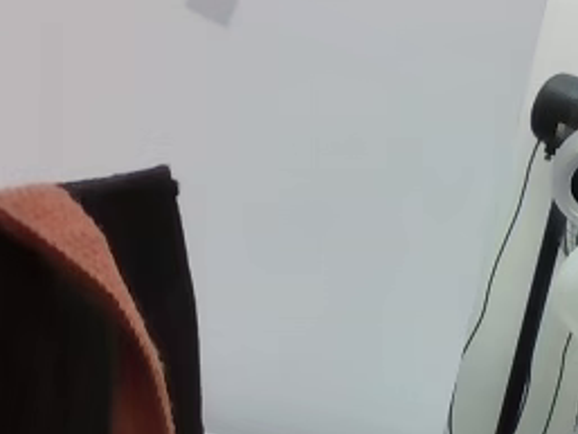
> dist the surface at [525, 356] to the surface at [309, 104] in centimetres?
167.6
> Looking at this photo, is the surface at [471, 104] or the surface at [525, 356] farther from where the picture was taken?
surface at [525, 356]
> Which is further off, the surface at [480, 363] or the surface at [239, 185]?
surface at [480, 363]
